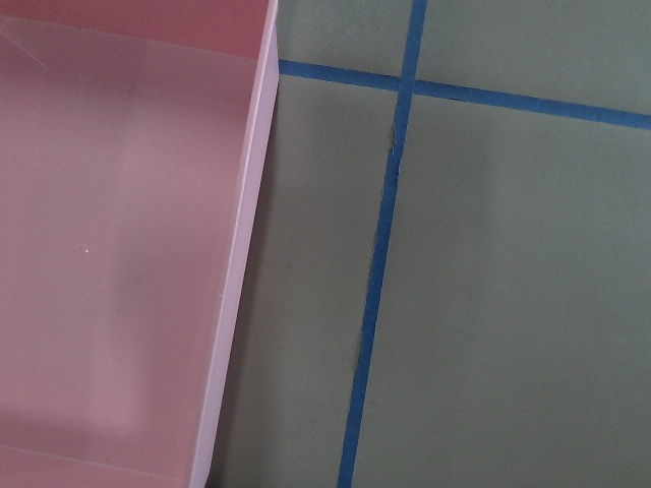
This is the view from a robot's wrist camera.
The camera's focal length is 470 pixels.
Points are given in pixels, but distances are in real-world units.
(1) What's the spatial distance between the spot at (x=124, y=257) and the spot at (x=424, y=102)? Round it.
Solution: 24 cm
(2) how far away is the spot at (x=424, y=102) from the camera in this shot
Round it.
Solution: 33 cm
(3) The spot at (x=634, y=102): less than 20 cm from camera?
Solution: nope
(4) How far from the camera would you say the spot at (x=363, y=327) is? Round it.
Solution: 34 cm
(5) How far off is the spot at (x=437, y=408) from whoever took this picture? Round it.
Solution: 34 cm
(6) Straight-line distance, the spot at (x=501, y=148) to the spot at (x=528, y=417)? Round it.
Solution: 19 cm
(7) Find the depth of the spot at (x=528, y=417). Round it.
Solution: 34 cm
(8) What's the depth of the spot at (x=501, y=148) in this frame? Round it.
Solution: 33 cm
